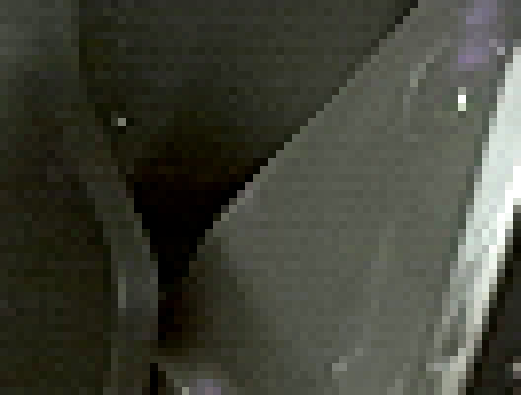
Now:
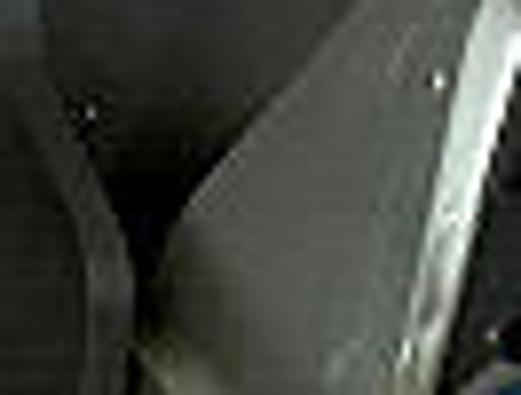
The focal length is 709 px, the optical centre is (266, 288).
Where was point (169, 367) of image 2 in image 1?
[188, 378]
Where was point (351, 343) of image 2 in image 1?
[374, 367]
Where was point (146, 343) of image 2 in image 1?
[167, 353]
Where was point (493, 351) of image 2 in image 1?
[516, 384]
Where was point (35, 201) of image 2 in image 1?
[66, 209]
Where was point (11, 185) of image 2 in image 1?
[43, 192]
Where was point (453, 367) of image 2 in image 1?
out of view
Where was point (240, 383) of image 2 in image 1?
out of view
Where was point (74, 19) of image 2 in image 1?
[108, 26]
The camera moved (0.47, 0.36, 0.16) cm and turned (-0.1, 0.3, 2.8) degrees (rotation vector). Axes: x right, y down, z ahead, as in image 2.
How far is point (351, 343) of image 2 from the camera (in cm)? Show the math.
Match in image 1: (374, 367)
Lens distortion: small
With the camera's turn undone = (374, 367) rotated by (0.1, -0.3, -2.8) degrees = (374, 360)
Disparity in x = 374 - 351 = 23 px
Pixels from centre = 374 - 266 = 108 px
Depth = (focal length × move right - pixels from centre × move ahead) / disparity = (709 × 0.47 - 108 × 0.16) / 23 = (333.23 - 17.28) / 23 = 315.95 / 23 = 13.7 cm
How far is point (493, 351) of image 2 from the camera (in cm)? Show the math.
Match in image 1: (516, 384)
Lens distortion: small
With the camera's turn undone = (516, 384) rotated by (0.1, -0.3, -2.8) degrees = (516, 370)
Disparity in x = 516 - 493 = 23 px
Pixels from centre = 516 - 266 = 250 px
Depth = (focal length × move right - pixels from centre × move ahead) / disparity = (709 × 0.47 - 250 × 0.16) / 23 = (333.23 - 40) / 23 = 293.23 / 23 = 12.7 cm
